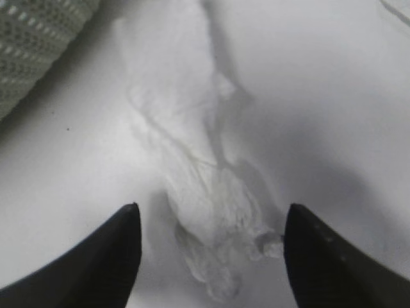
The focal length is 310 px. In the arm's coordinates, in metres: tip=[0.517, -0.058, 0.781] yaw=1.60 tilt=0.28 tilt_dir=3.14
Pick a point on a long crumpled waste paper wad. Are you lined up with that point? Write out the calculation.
Long crumpled waste paper wad: pixel (205, 185)
Spot straight below the gripper: (211, 220)
Error right in the image ≈ -0.003 m
Error up in the image ≈ 0.014 m
Image right, in the arm's axes = (cos(yaw), sin(yaw)) = (cos(1.60), sin(1.60)) = (-0.029, 1.000)
Image up, in the arm's axes = (-sin(yaw), cos(yaw)) = (-1.000, -0.029)
Move = error right × image right + error up × image up = -0.003 × (-0.029, 1.000) + 0.014 × (-1.000, -0.029) = (-0.014, -0.003) m
New position = tip + move = (0.517, -0.058) + (-0.014, -0.003) = (0.503, -0.061) m
Length of the move = √((-0.014)² + (-0.003)²) = 0.014 m
Lined up (within 0.02 m)? 0.014 < 0.02, so yes
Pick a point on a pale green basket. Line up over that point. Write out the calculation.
Pale green basket: pixel (32, 44)
Spot straight below the gripper: (211, 220)
Error right in the image ≈ -0.060 m
Error up in the image ≈ 0.066 m
Image right, in the arm's axes = (cos(yaw), sin(yaw)) = (cos(1.60), sin(1.60)) = (-0.029, 1.000)
Image up, in the arm's axes = (-sin(yaw), cos(yaw)) = (-1.000, -0.029)
Move = error right × image right + error up × image up = -0.060 × (-0.029, 1.000) + 0.066 × (-1.000, -0.029) = (-0.064, -0.062) m
New position = tip + move = (0.517, -0.058) + (-0.064, -0.062) = (0.453, -0.120) m
Length of the move = √((-0.064)² + (-0.062)²) = 0.089 m
Lined up before the move (within 0.02 m)? 0.089 ≥ 0.02, so no
